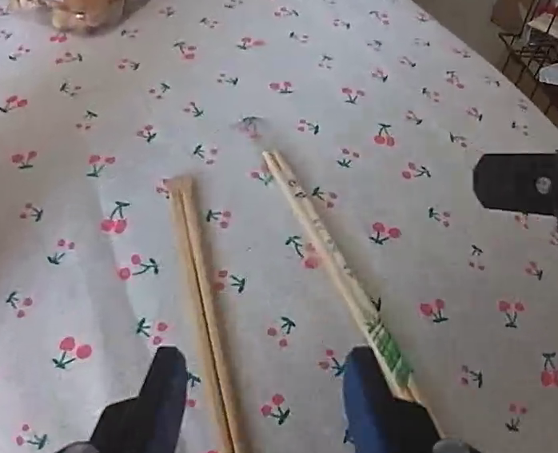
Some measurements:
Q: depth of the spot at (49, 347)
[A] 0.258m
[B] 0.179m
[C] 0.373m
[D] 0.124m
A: [B] 0.179m
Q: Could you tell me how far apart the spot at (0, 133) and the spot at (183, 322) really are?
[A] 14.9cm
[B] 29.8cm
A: [A] 14.9cm
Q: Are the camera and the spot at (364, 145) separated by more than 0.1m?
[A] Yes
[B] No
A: [A] Yes
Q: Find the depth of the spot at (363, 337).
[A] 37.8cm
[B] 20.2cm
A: [B] 20.2cm
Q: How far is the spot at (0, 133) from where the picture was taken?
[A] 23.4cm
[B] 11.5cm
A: [A] 23.4cm
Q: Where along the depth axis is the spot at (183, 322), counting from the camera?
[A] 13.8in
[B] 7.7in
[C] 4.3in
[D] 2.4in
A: [B] 7.7in
